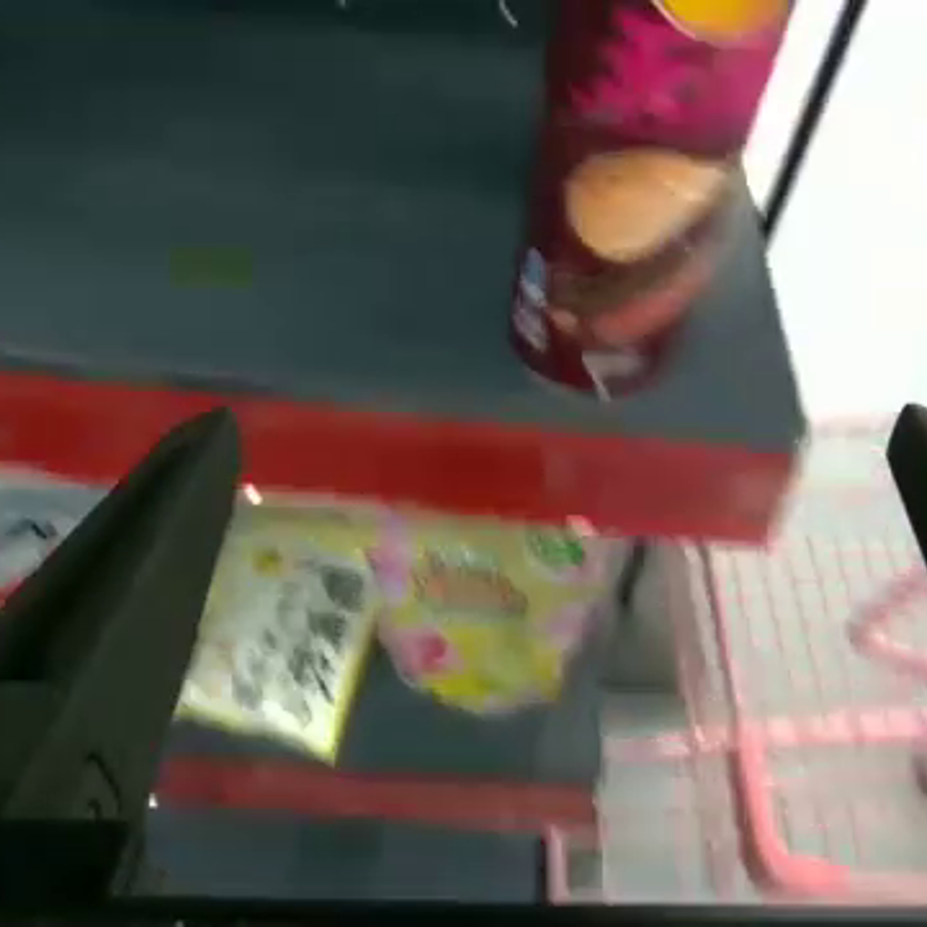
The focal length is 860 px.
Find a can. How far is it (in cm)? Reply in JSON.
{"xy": [657, 63], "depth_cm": 21.3}
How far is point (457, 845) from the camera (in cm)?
95.7
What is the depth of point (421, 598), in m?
0.59
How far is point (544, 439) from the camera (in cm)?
30.5
